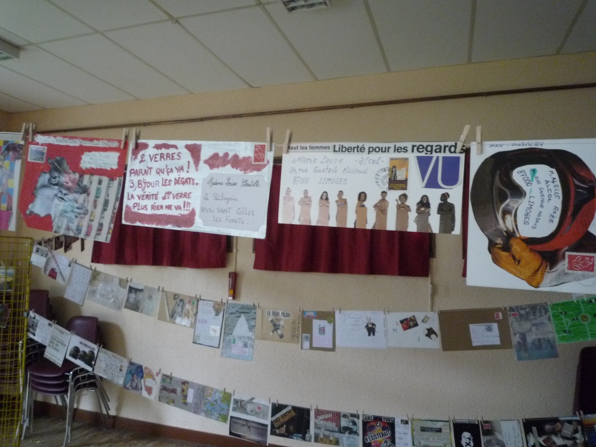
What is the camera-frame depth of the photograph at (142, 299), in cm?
225.1
